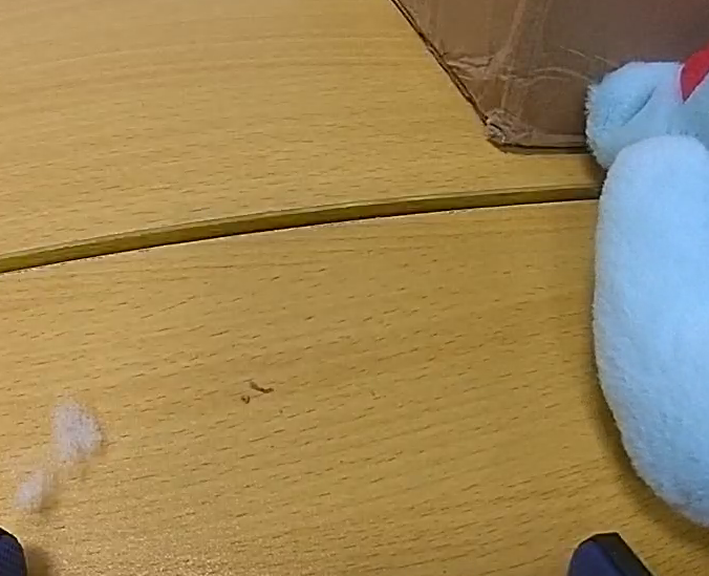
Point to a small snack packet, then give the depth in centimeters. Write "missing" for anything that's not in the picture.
missing
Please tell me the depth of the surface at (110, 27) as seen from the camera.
23.9 centimetres
